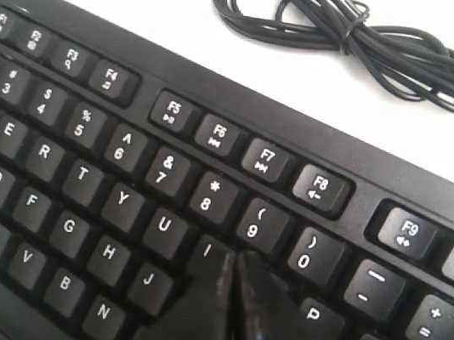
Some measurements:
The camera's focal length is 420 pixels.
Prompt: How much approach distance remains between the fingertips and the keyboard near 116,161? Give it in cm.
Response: 4.5 cm

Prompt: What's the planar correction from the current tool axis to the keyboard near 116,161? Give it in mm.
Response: left by 42 mm, then up by 29 mm

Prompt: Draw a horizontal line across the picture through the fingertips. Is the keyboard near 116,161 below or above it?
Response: above

